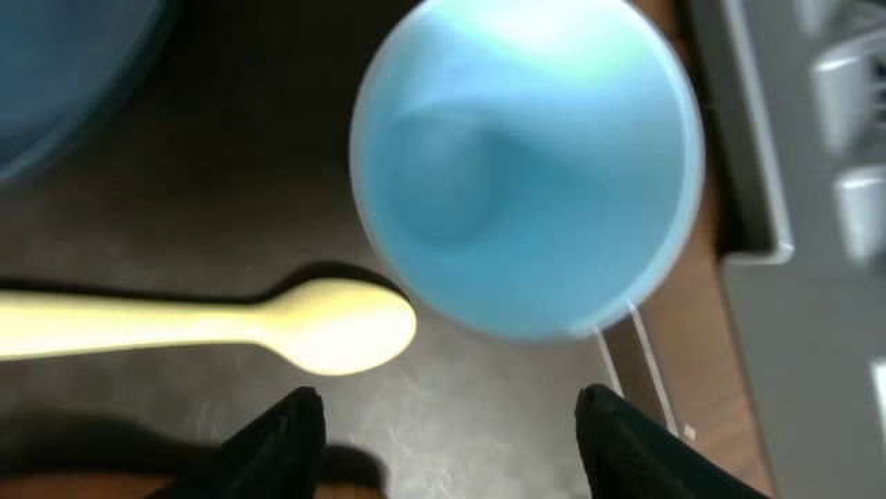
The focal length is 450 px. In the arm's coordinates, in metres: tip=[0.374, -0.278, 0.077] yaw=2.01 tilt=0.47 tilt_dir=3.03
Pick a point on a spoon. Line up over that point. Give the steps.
Spoon: pixel (337, 325)
Going straight down, the gripper lands at: (391, 329)
Offset right in the picture ≈ -0.019 m
Offset up in the picture ≈ 0.004 m
Picture right, in the arm's axes = (cos(yaw), sin(yaw)) = (cos(2.01), sin(2.01)) = (-0.425, 0.905)
Picture up, in the arm's axes = (-sin(yaw), cos(yaw)) = (-0.905, -0.425)
Move = offset right × picture right + offset up × picture up = -0.019 × (-0.425, 0.905) + 0.004 × (-0.905, -0.425) = (0.004, -0.019) m
Goal = tip + move = (0.374, -0.278) + (0.004, -0.019) = (0.378, -0.297) m
Length of the move = √(0.004² + (-0.019)²) = 0.019 m
Lined up before moving (within 0.02 m)? 0.019 < 0.02, so yes
